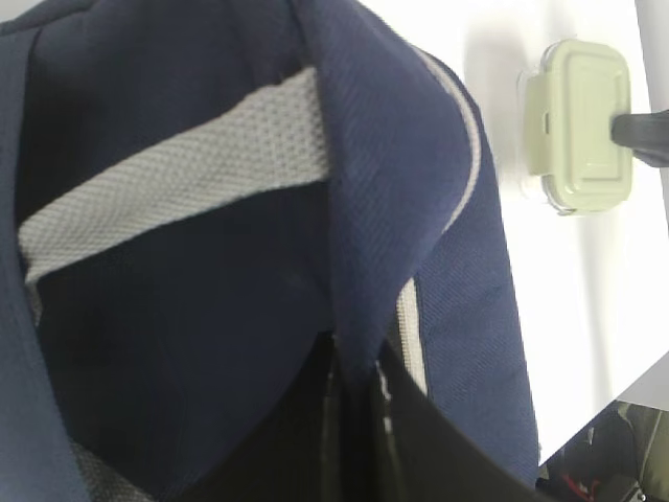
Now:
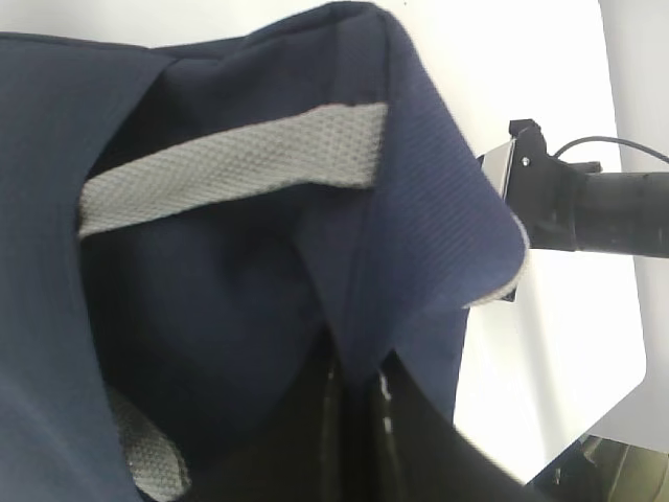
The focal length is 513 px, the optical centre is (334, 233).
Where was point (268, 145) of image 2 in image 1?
moved
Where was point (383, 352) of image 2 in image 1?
on the gripper
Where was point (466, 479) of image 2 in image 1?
on the gripper
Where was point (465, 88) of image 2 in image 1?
[468, 21]
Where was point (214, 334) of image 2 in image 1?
out of view
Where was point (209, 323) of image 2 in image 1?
out of view
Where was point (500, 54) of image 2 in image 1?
out of view
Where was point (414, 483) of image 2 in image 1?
on the gripper
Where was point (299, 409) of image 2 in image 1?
on the gripper
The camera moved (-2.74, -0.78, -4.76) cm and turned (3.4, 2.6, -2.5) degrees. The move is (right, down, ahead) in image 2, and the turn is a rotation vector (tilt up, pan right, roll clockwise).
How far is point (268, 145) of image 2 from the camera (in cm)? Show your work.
Match in image 1: it moved, so can't triangulate
Depth ~ 9.6 cm
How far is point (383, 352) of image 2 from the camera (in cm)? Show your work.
Match in image 1: it moves with the camera, so can't triangulate
Depth ~ 10.1 cm
